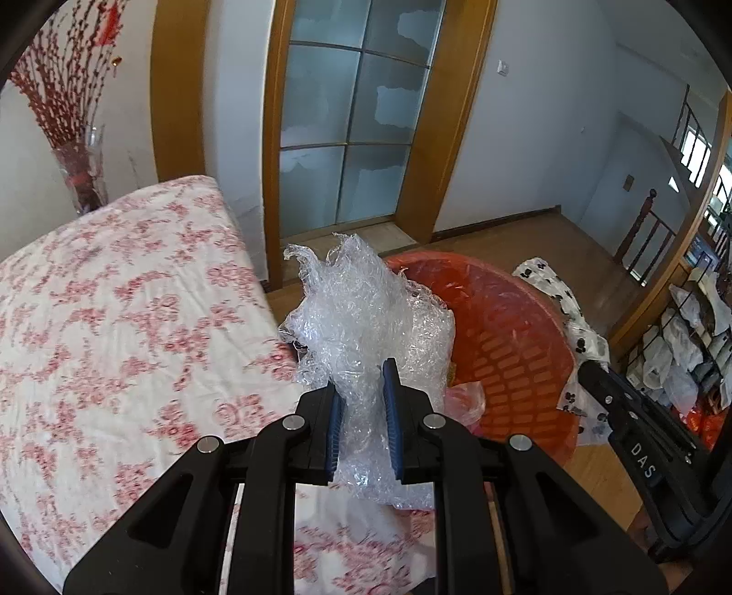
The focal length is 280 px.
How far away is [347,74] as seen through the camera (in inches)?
39.74

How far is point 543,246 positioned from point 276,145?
236.5 cm

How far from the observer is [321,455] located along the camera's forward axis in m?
0.07

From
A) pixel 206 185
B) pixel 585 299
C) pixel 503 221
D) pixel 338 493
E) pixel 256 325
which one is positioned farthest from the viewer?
pixel 503 221

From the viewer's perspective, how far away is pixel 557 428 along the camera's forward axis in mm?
224

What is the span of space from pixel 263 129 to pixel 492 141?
4.555ft

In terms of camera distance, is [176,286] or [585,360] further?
[176,286]

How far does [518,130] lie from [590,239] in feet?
7.87

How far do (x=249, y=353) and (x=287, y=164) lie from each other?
1241 mm

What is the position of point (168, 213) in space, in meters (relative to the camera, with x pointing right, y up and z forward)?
(-0.278, 0.118, 0.316)

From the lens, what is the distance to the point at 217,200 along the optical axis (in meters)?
0.35

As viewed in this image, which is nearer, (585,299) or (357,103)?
(357,103)

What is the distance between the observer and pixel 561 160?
2.17 m

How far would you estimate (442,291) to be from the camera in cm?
36.4

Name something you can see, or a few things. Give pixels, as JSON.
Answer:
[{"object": "floral bedspread", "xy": [115, 321]}]

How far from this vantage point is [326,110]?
3.617 feet

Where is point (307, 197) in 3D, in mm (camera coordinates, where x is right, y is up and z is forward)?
(-302, 526, 1400)

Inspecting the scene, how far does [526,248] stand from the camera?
206.7 cm
